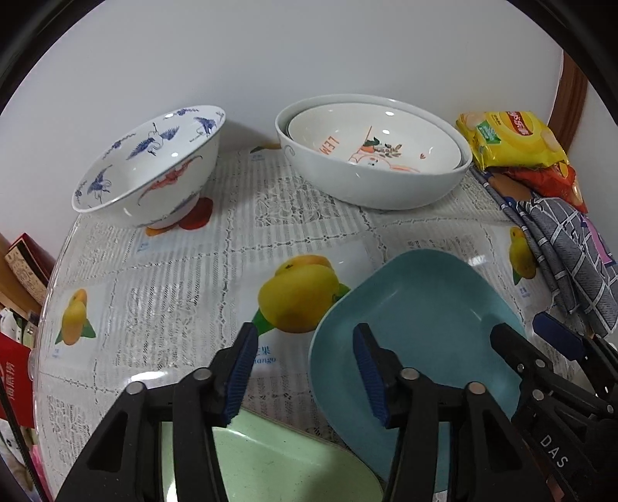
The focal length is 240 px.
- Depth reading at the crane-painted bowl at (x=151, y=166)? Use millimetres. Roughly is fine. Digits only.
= 236
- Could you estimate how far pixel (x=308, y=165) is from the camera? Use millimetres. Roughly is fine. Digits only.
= 172
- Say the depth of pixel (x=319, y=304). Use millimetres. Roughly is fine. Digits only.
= 161
